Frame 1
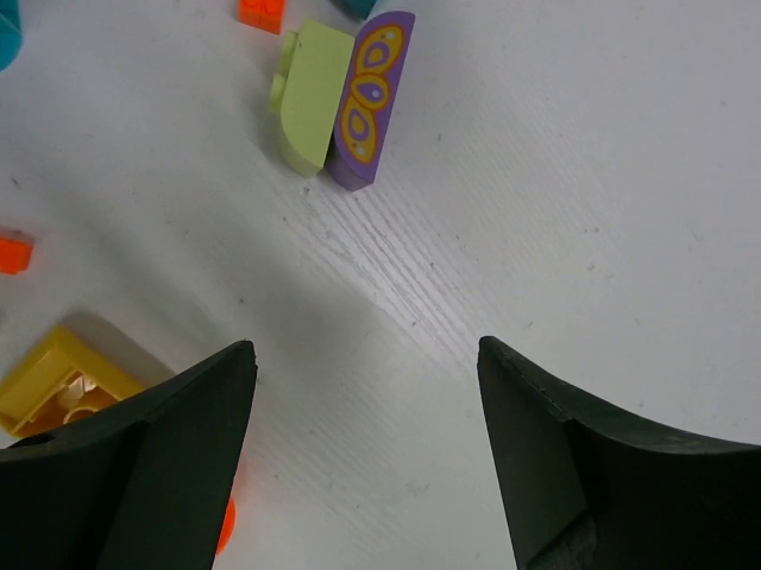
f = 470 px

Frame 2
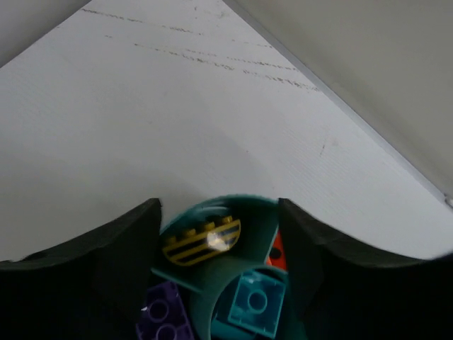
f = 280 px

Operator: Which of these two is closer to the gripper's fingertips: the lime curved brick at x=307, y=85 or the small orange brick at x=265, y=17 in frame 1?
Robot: the lime curved brick
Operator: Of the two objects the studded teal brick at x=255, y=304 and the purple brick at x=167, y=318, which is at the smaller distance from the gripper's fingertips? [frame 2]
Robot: the studded teal brick
